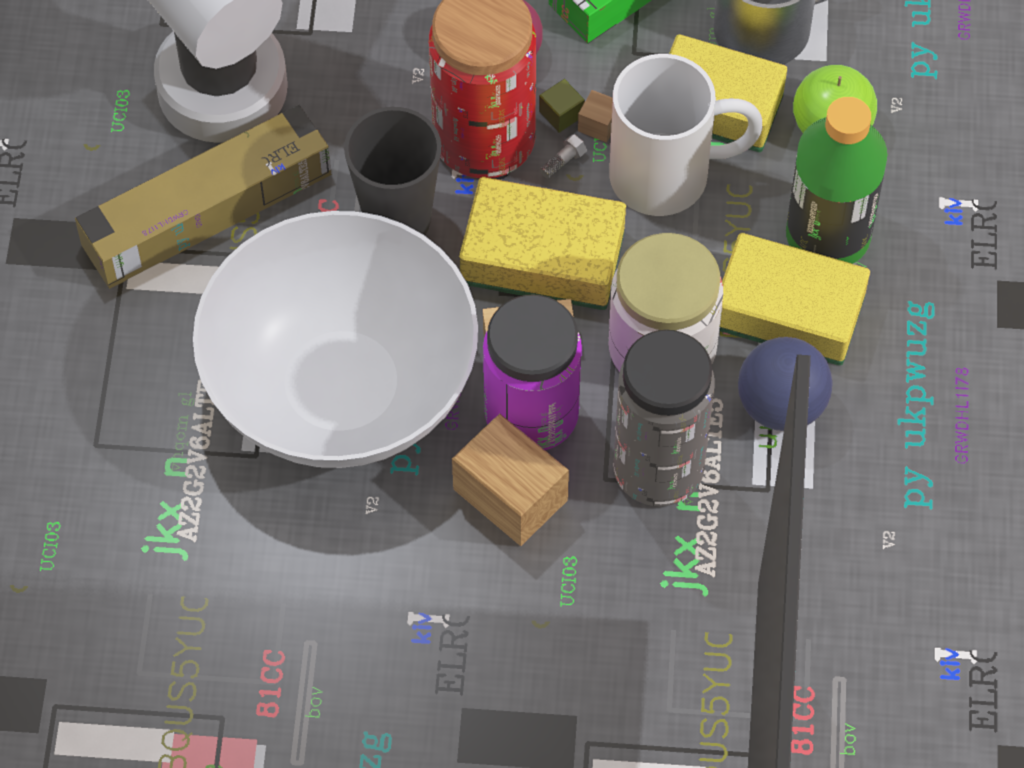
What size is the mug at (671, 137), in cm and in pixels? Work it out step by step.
Real span ≈ 9.8 cm
Opposite edges: (616, 81), (707, 173)
Span in the image = √((707 − 616)² + (173 − 81)²) = 129 px
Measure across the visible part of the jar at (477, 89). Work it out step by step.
Real span ≈ 7.4 cm
Opposite edges: (431, 89), (535, 89)
Span in the image = 535 − 431 = 104 px
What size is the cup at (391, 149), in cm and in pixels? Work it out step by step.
Real span ≈ 7.8 cm
Opposite edges: (382, 216), (398, 107)
Span in the image = √((398 − 382)² + (216 − 107)²) = 110 px
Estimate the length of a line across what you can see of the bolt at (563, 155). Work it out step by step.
Real span ≈ 3.9 cm
Opposite edges: (541, 173), (582, 141)
Span in the image = √((582 − 541)² + (173 − 141)²) = 52 px
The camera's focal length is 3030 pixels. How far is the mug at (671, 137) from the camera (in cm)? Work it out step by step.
Distance from the camera = focal length × real span / span in the image = 3030 × 9.8 / 129 = 230.2 cm
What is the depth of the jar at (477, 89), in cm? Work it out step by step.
Distance from the camera = focal length × real span / span in the image = 3030 × 7.4 / 104 = 215.6 cm
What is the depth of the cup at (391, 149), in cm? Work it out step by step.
Distance from the camera = focal length × real span / span in the image = 3030 × 7.8 / 110 = 214.9 cm
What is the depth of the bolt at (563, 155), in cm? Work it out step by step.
Distance from the camera = focal length × real span / span in the image = 3030 × 3.9 / 52 = 227.2 cm
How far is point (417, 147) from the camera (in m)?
2.166
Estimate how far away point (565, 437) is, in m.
2.119
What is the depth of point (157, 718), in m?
2.030
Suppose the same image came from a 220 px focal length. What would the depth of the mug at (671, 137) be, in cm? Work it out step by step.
Distance from the camera = focal length × real span / span in the image = 220 × 9.8 / 129 = 16.7 cm
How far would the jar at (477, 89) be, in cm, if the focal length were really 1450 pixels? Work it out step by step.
Distance from the camera = focal length × real span / span in the image = 1450 × 7.4 / 104 = 103.2 cm
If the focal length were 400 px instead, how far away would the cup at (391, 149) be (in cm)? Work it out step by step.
Distance from the camera = focal length × real span / span in the image = 400 × 7.8 / 110 = 28.4 cm
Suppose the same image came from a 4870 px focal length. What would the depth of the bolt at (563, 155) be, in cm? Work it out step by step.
Distance from the camera = focal length × real span / span in the image = 4870 × 3.9 / 52 = 365.2 cm
